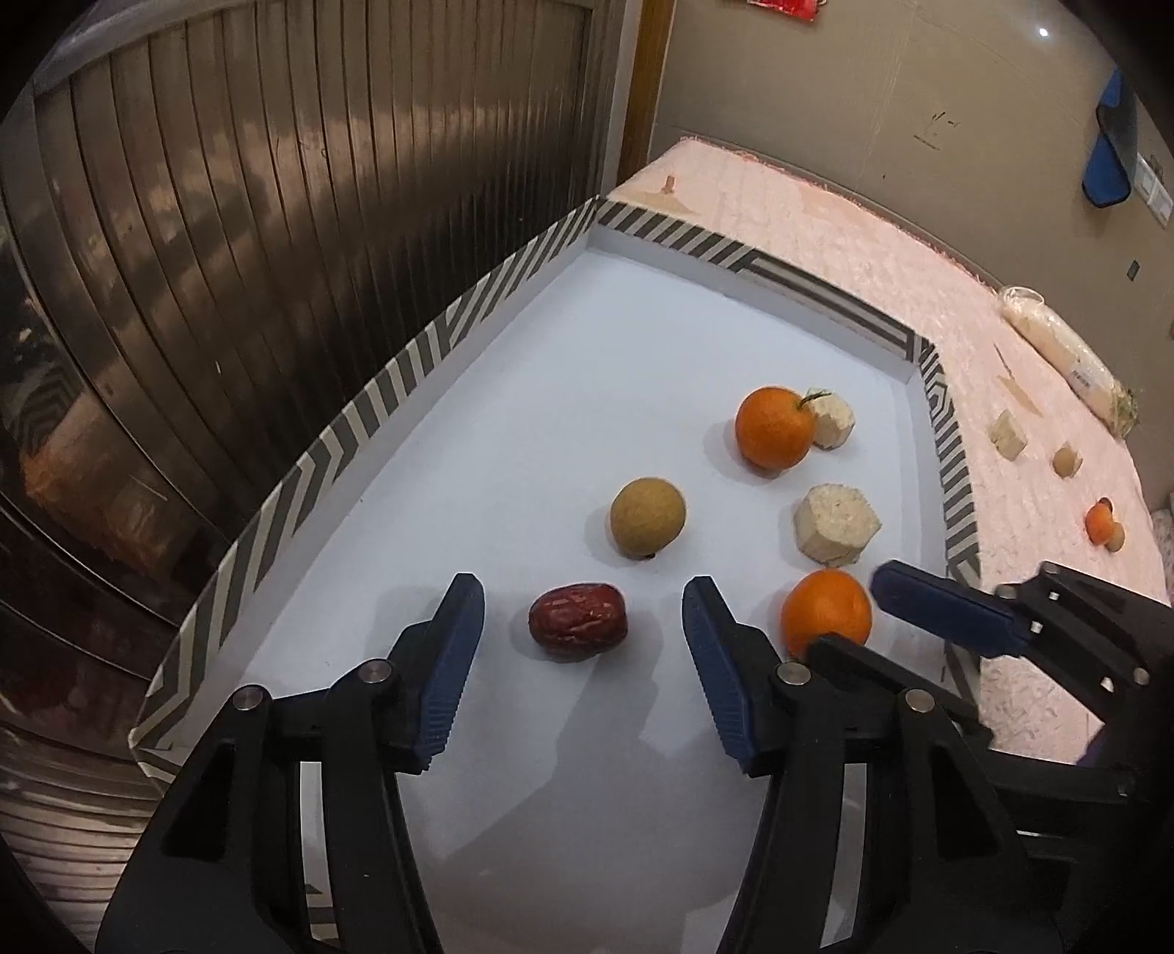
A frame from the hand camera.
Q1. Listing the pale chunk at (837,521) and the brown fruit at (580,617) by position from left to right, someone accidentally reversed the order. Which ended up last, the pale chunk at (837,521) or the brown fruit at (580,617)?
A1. the brown fruit

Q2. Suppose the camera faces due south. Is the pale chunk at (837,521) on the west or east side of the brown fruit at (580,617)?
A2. west

